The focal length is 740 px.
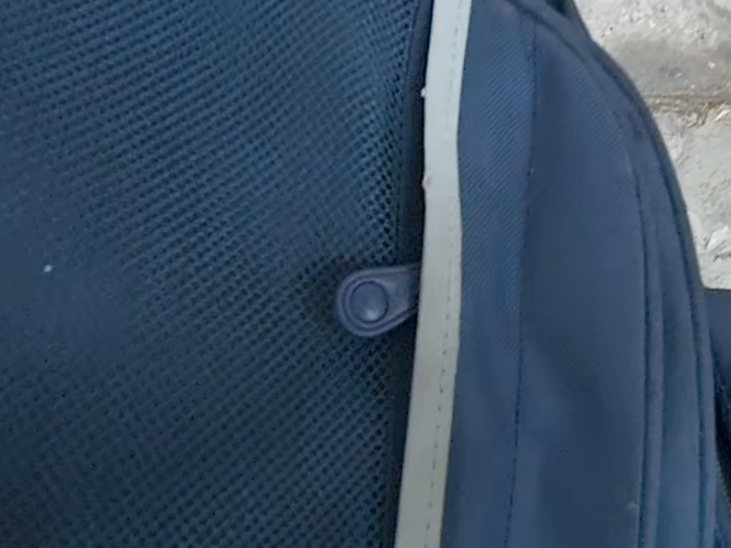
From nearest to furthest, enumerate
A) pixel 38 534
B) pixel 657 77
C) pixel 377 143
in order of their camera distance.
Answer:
pixel 38 534, pixel 377 143, pixel 657 77

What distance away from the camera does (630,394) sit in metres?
0.16

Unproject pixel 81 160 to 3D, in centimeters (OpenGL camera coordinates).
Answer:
(-5.3, 2.1, -16.3)

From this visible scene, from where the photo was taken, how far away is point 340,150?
0.561ft

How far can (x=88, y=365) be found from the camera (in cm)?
15.5

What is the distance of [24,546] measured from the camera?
147 mm

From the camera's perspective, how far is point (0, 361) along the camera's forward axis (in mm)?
153

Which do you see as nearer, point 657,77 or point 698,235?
point 698,235

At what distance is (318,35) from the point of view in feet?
0.57

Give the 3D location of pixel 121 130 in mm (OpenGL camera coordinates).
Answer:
(-47, 28, -167)

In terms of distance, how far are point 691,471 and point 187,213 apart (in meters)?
0.13

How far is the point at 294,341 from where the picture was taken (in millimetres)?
165

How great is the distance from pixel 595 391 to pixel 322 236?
7.0cm

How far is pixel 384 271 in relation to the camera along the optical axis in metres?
0.16

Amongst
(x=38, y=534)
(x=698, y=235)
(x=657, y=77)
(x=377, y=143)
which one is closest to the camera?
(x=38, y=534)

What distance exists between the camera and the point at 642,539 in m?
0.16

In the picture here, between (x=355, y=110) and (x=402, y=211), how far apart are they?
2.4cm

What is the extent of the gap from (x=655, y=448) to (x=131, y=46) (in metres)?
0.14

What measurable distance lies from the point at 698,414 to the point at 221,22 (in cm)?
14.4

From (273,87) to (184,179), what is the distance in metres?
0.03

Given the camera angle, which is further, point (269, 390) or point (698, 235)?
point (698, 235)

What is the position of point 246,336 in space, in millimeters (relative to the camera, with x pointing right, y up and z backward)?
(-22, -12, -163)

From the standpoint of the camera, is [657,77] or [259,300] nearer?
[259,300]
